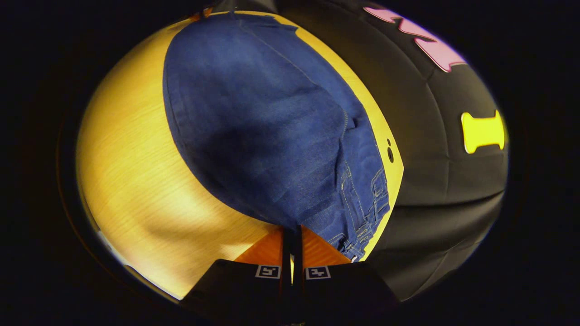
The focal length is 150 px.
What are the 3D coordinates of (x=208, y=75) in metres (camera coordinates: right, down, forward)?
(-0.090, -0.113, 0.108)

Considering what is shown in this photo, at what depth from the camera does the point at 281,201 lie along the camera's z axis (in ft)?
0.437

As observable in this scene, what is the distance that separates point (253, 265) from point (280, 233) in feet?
0.194

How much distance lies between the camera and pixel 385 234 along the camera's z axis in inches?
20.16

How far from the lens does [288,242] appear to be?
10.8 cm

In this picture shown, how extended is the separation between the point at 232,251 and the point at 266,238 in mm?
39

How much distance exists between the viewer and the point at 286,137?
145 mm

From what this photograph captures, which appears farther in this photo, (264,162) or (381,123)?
(381,123)

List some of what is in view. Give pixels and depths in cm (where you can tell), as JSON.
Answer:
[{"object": "pocket", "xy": [378, 188], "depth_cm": 25.6}, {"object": "jeans", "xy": [262, 126], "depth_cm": 13.4}, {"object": "table", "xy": [127, 158]}]

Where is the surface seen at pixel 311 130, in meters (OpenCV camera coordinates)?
(0.025, -0.048, 0.162)

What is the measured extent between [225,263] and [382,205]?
1.034 feet

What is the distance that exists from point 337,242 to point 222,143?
0.194 meters

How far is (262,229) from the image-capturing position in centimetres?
12.6

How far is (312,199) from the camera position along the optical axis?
14.9cm

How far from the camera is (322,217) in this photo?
0.491 ft

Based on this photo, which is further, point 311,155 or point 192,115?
point 311,155

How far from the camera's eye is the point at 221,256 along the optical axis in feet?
0.320

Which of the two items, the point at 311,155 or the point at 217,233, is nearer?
the point at 217,233
